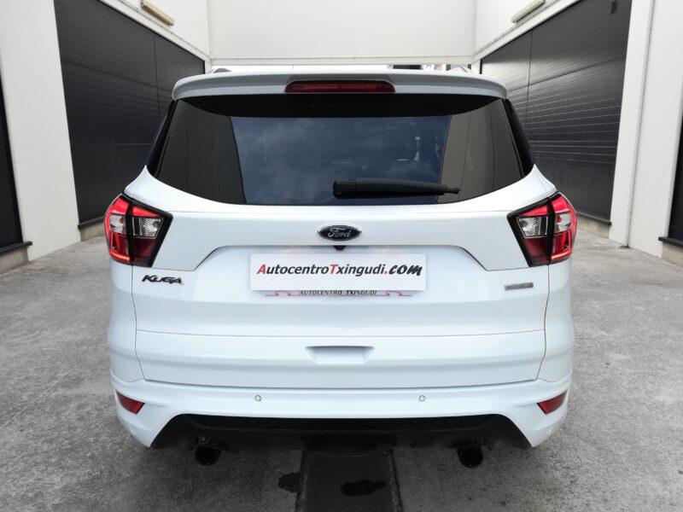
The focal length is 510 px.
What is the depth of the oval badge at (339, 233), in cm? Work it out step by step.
Endpoints: (317, 232), (361, 232)
Actual span ≈ 12.7 cm
Span in pixels = 361 − 317 = 44 px
Depth = focal length × actual span / span in pixels = 510 × 12.7 / 44 = 147.2 cm
